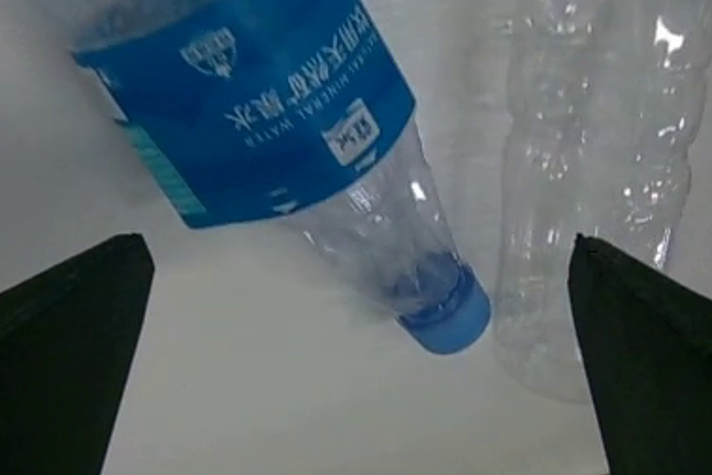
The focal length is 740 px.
Rotate this picture by 180°. Which side is the blue cap at (447, 327) on relative to the bottle at (210, 6), left or right?
Answer: Left
If a sonar at the camera pinged, whose echo would come back last, the bottle at (210, 6) or the blue cap at (447, 327)?
Answer: The blue cap
Scanning the image column by column from left to right, which do you reach first, the blue cap at (447, 327) or the bottle at (210, 6)?
Answer: The bottle
Is it false that the blue cap at (447, 327) is closer to the camera than the bottle at (210, 6)?
Answer: Yes
